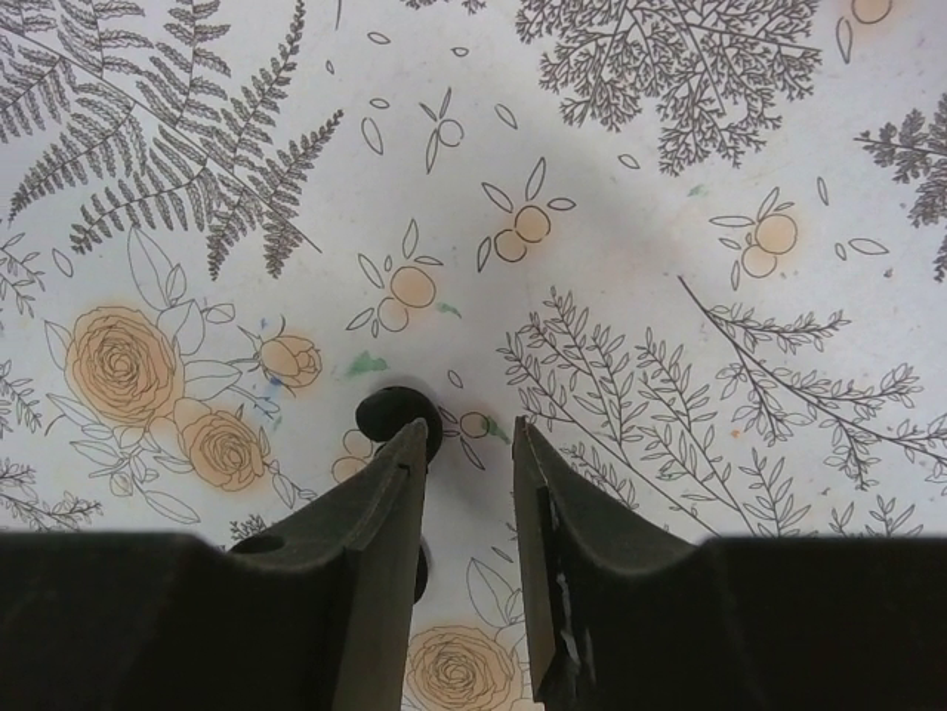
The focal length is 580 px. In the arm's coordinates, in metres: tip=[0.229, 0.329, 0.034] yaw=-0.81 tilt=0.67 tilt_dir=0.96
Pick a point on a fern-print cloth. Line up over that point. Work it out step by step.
Fern-print cloth: at (639, 225)
Where the gripper would land: (480, 414)
Offset right in the image ≈ 0.042 m
Offset up in the image ≈ 0.053 m
Image right, in the arm's axes = (cos(yaw), sin(yaw)) = (cos(-0.81), sin(-0.81)) = (0.689, -0.724)
Image up, in the arm's axes = (-sin(yaw), cos(yaw)) = (0.724, 0.689)
Move = offset right * image right + offset up * image up = 0.042 * (0.689, -0.724) + 0.053 * (0.724, 0.689) = (0.067, 0.006) m
Target = tip + move = (0.229, 0.329) + (0.067, 0.006) = (0.296, 0.335) m
Length of the move = sqrt(0.067^2 + 0.006^2) = 0.067 m
Lined up to begin with (within 0.02 m)? 0.067 >= 0.02, so no
